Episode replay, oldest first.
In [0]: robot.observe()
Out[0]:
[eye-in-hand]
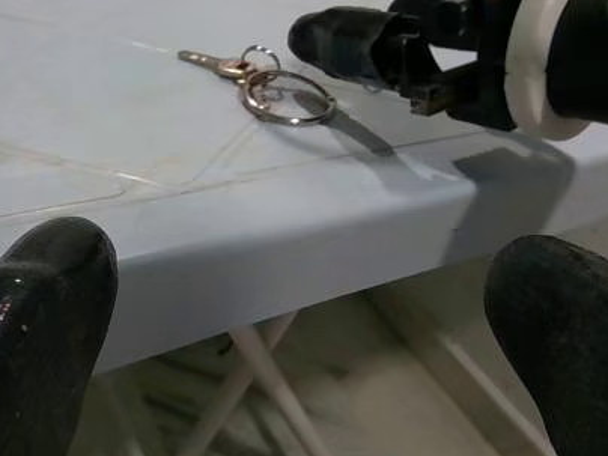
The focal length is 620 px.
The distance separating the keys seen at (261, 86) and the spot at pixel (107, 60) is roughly 72 millimetres.
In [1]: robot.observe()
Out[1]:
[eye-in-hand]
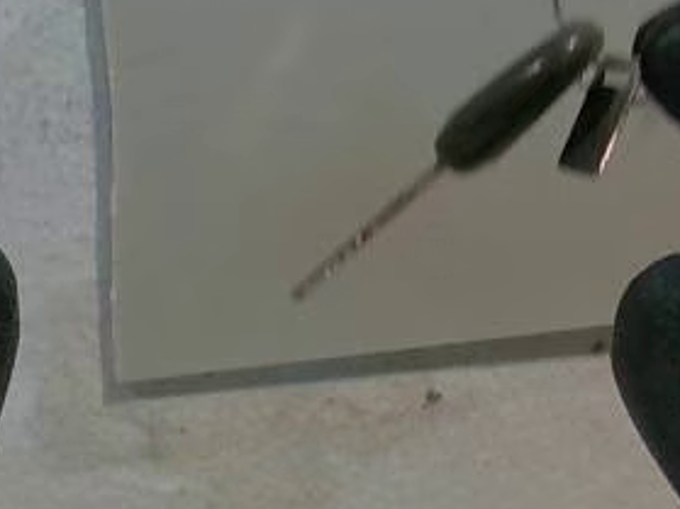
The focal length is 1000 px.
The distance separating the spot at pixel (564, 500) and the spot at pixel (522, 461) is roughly 24 millimetres.
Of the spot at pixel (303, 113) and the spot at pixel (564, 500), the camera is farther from the spot at pixel (564, 500).
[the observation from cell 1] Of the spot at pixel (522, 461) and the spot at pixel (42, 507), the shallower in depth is the spot at pixel (42, 507).
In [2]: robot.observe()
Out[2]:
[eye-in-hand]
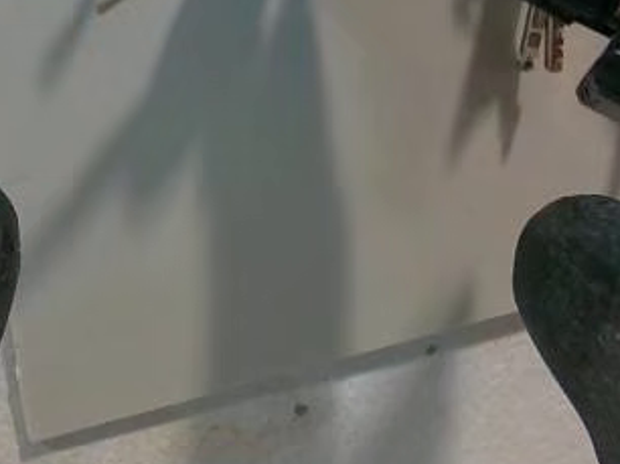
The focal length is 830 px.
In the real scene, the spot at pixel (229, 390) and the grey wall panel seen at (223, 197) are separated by 71 millimetres, point to point.
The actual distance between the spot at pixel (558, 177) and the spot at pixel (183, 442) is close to 162 millimetres.
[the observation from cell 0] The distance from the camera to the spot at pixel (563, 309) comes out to 86 millimetres.
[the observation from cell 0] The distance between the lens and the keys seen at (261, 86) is 276 millimetres.
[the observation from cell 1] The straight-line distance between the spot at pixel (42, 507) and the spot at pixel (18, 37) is 133 millimetres.
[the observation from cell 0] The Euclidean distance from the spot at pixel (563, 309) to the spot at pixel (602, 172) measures 232 millimetres.
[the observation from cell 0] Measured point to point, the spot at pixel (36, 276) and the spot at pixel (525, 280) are 70 millimetres apart.
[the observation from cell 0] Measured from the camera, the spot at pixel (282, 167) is 227 millimetres away.
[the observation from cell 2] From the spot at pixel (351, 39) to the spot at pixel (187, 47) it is 52 millimetres.
